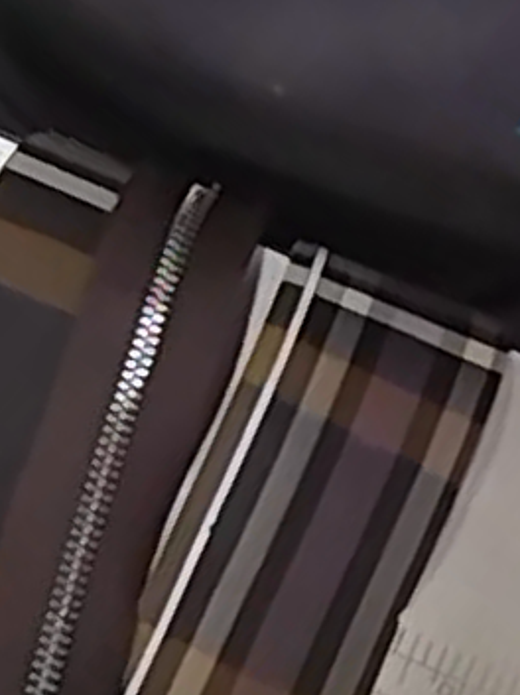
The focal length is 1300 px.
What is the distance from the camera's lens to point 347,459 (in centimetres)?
27.3

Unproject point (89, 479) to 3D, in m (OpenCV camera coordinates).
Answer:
(-0.035, 0.027, 0.262)

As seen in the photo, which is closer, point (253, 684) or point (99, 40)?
point (253, 684)

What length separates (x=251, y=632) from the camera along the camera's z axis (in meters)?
0.266

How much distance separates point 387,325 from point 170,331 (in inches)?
1.86

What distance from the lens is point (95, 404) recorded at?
268mm

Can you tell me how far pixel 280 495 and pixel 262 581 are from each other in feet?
0.060

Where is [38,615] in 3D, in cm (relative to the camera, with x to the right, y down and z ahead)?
(-4.3, 5.3, 25.1)

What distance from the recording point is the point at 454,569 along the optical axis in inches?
10.79

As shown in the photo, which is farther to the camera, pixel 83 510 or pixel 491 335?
pixel 491 335

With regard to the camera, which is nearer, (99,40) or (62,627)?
(62,627)

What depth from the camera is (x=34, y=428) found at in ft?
0.872

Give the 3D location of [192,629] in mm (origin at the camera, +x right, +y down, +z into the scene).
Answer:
(-14, 58, 264)

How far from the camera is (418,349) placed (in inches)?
11.11

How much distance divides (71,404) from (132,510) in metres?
0.025

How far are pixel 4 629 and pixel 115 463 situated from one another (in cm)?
4.0

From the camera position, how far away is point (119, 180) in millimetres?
292

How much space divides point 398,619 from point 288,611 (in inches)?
0.92

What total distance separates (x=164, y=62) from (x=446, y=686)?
14.6 cm

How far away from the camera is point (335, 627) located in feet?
0.880

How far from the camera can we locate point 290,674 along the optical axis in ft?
0.870
